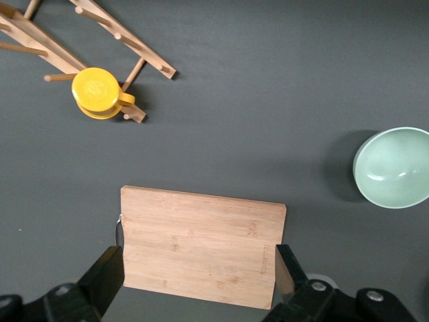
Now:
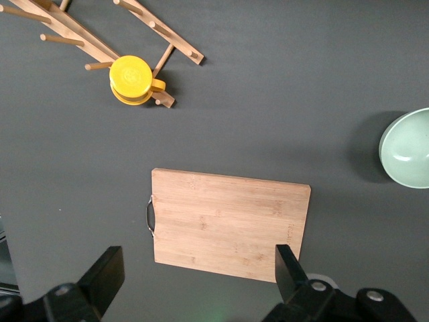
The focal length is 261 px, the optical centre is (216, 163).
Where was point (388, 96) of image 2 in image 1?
[360, 115]
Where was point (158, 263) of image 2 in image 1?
[127, 287]
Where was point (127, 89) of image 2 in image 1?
[91, 102]
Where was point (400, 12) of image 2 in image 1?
[369, 34]
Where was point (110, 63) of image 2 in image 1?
[75, 75]
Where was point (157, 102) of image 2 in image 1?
[126, 116]
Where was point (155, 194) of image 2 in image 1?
[124, 213]
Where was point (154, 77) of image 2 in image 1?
[123, 91]
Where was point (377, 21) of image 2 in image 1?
[348, 42]
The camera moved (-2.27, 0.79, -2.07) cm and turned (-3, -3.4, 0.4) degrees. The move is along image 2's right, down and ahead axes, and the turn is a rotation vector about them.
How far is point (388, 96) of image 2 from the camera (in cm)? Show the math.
In image 1: (360, 115)
Lens distortion: small
Corrected for the turn = (360, 115) rotated by (3, 3.4, -0.4) degrees = (382, 98)
Parallax in x = 382 - 388 = -6 px, too small to triangulate
Estimated depth ≈ 45.0 cm
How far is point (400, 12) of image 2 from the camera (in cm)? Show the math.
In image 1: (369, 34)
Lens distortion: small
Corrected for the turn = (369, 34) rotated by (3, 3.4, -0.4) degrees = (394, 10)
Parallax in x = 394 - 400 = -6 px, too small to triangulate
Estimated depth ≈ 41.4 cm
